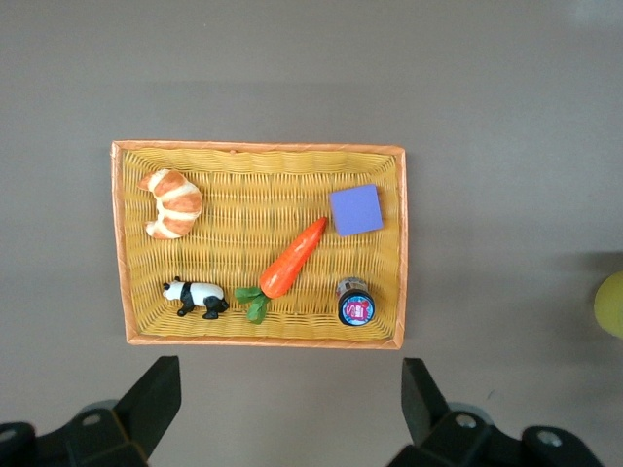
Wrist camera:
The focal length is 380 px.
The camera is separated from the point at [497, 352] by 24 inches.
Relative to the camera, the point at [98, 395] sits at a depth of 24 inches.
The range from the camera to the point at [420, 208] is 23 inches.
